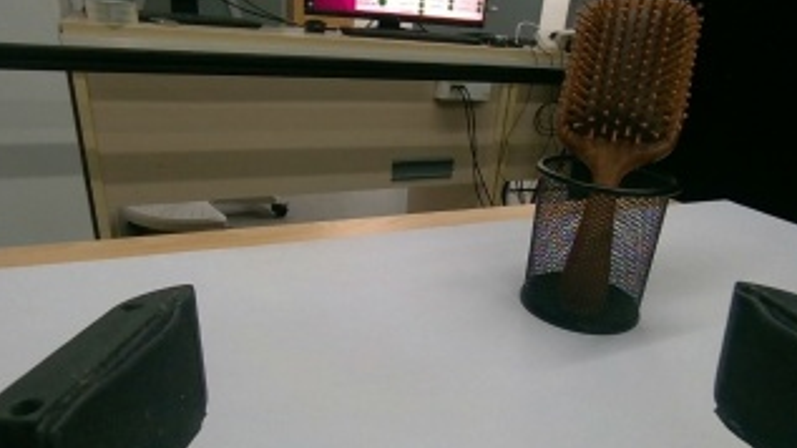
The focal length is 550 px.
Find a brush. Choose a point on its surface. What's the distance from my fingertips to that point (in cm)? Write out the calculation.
Where the fingertips would meet: at (447, 308), depth ~ 11.4 cm
Brush: at (624, 99), depth ~ 35.8 cm
Ahead = object depth - fingertip depth = 35.8 - 11.4 = 24.4 cm
Right of the fingertips ~ 13.8 cm
Down from the fingertips ~ -12.1 cm
Straight-line distance = sqrt(ahead**2 + right**2 + down**2) = sqrt(24.4**2 + 13.8**2 + (-12.1)**2) = 30.5 cm
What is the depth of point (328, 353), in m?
0.32
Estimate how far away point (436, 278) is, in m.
0.42
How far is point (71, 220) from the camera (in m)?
1.29
